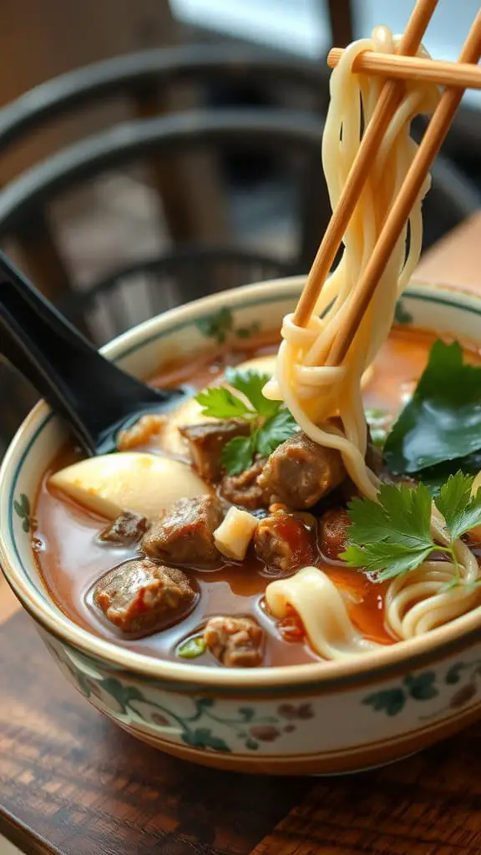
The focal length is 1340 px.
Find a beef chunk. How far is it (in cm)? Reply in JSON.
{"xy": [144, 596], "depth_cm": 42.3}
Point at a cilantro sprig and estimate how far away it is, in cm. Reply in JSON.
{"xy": [252, 413], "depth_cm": 48.5}
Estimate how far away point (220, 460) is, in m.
0.482
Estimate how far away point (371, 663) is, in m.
0.365
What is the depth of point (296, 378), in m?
0.444
